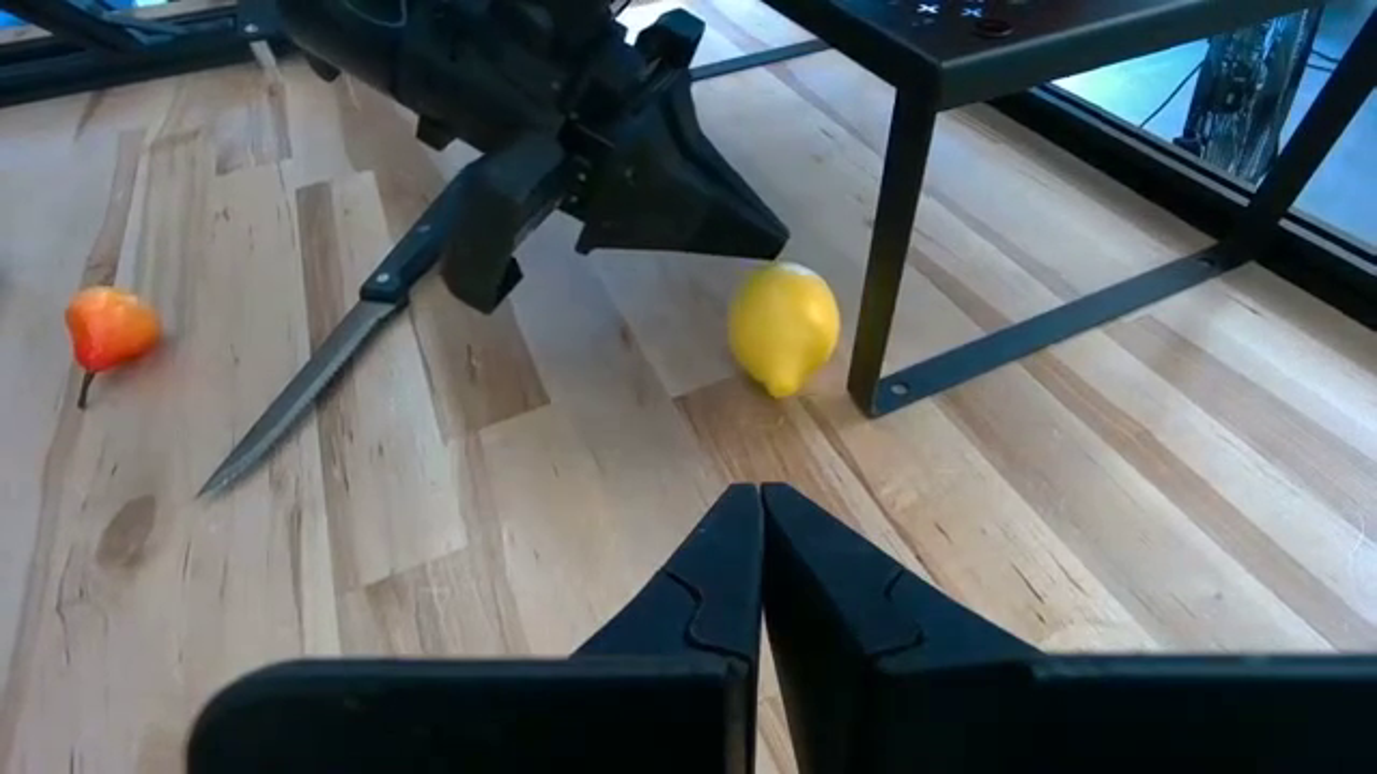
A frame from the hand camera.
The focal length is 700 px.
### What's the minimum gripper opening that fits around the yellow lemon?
4.6 centimeters

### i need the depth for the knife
28.9 centimeters

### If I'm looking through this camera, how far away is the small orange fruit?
29.1 centimeters

